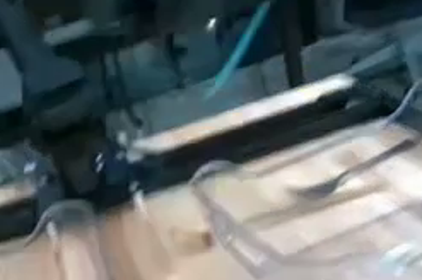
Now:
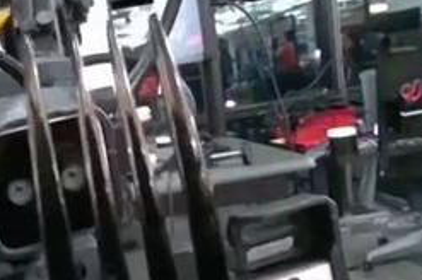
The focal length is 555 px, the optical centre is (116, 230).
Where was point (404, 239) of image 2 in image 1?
[375, 56]
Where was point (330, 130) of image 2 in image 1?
out of view
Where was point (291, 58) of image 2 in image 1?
out of view
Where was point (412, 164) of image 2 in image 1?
out of view
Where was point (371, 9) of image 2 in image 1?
out of view
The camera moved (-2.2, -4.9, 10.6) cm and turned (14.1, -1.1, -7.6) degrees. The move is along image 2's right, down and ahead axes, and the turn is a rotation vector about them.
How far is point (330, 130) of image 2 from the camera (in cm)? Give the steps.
Same point in image 1: out of view, so can't triangulate
Depth ≈ 226.7 cm
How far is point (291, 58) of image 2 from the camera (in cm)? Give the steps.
Same point in image 1: out of view, so can't triangulate
Depth ≈ 331.7 cm
